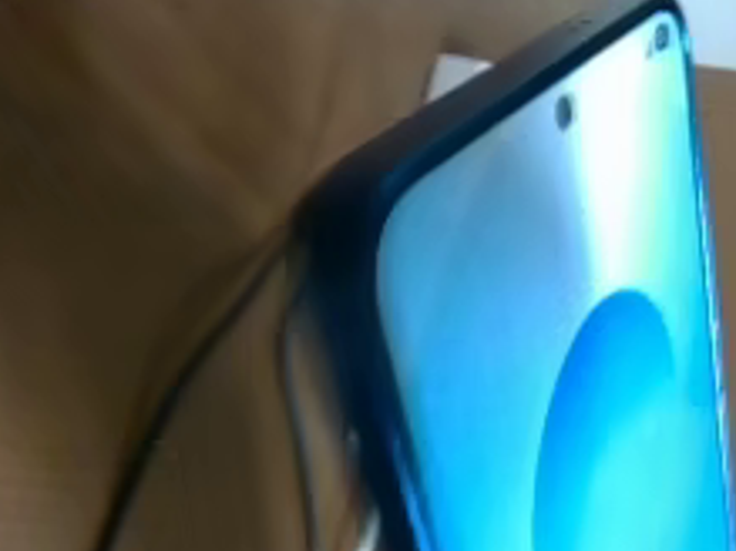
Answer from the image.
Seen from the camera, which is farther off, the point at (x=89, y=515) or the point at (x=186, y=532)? the point at (x=186, y=532)
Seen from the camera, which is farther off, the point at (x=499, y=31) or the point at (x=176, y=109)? the point at (x=499, y=31)
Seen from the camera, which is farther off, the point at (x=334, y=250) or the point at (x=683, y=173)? the point at (x=683, y=173)
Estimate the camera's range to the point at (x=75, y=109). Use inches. 13.2 inches
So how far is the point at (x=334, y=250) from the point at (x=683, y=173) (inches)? 2.5 inches
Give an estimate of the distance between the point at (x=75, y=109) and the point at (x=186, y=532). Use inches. 6.7 inches
